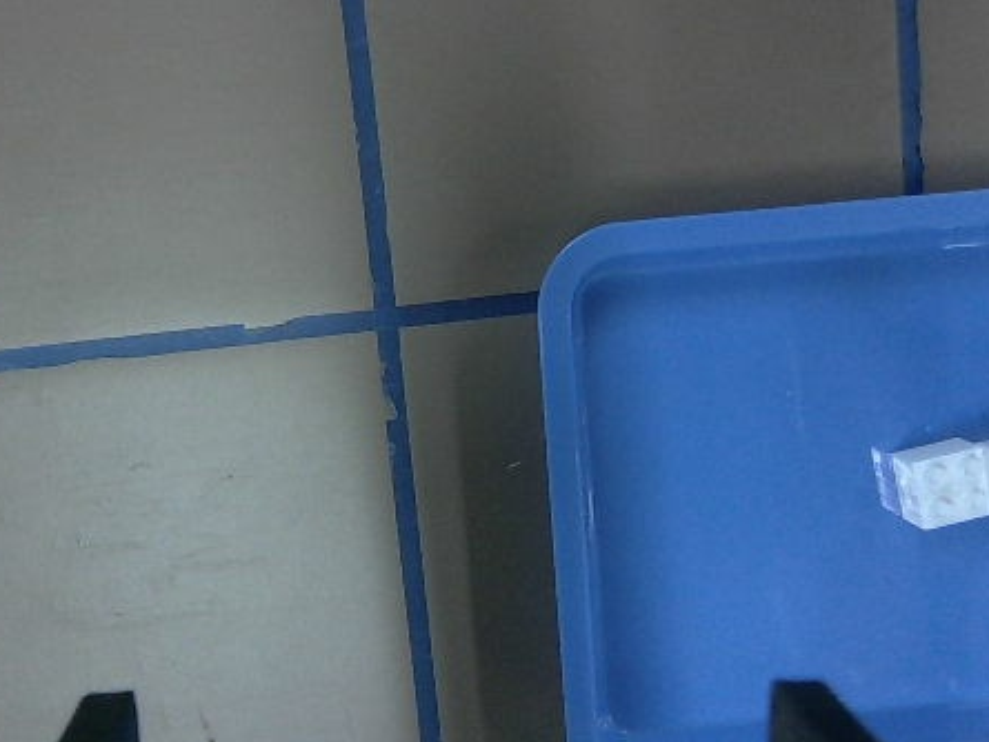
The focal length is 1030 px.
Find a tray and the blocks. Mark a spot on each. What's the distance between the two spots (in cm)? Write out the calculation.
Tray: pixel (694, 534), depth ≈ 47.7 cm
Blocks: pixel (963, 480), depth ≈ 45.5 cm
Offset across the image ≈ 11.6 cm
Depth offset = 47.7 − 45.5 = 2.2 cm
Straight-line distance = √(offset across the image² + depth offset²) = √(11.6² + 2.2²) = 11.8 cm
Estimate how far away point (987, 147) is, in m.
0.458
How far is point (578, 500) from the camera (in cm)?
44.3
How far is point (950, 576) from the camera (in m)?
0.481
